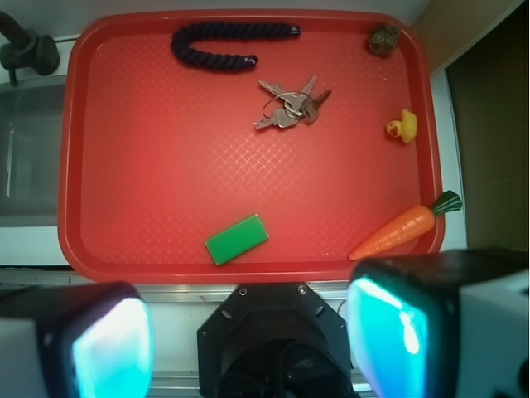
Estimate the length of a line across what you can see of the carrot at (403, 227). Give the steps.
Actual size ≈ 2.8 cm
Edge pixels: (397, 216), (411, 240)
Size in pixels = √((411 − 397)² + (240 − 216)²) = 28 px
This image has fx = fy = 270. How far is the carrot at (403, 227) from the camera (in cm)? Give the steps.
Distance from the camera = focal length × actual size ÷ size in pixels = 270 × 2.8 ÷ 28 = 27.0 cm
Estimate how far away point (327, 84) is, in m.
0.31
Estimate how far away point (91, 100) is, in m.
0.31
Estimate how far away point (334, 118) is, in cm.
30.9
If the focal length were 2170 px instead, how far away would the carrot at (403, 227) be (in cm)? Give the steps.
Distance from the camera = focal length × actual size ÷ size in pixels = 2170 × 2.8 ÷ 28 = 217.0 cm
